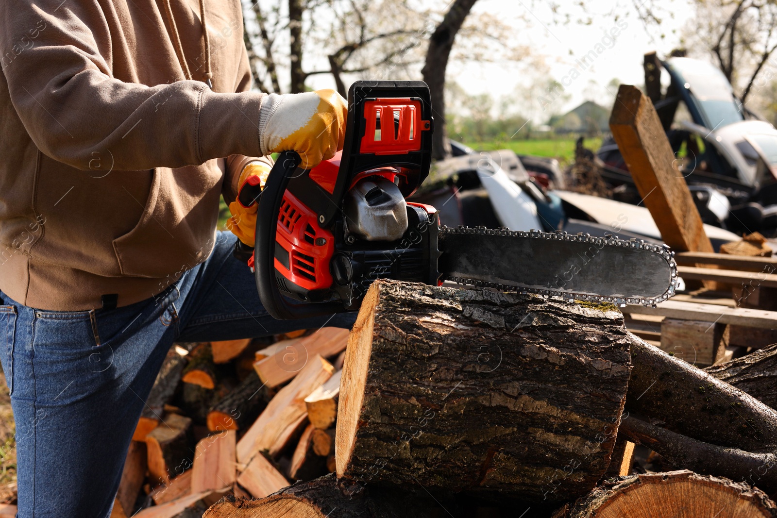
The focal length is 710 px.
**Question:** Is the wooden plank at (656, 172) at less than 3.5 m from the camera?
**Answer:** yes

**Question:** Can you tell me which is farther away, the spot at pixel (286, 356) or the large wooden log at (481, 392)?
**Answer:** the spot at pixel (286, 356)

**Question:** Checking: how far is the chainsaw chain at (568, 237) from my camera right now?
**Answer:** roughly 1.19 m

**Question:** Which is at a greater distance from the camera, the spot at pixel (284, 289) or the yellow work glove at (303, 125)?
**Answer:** the spot at pixel (284, 289)

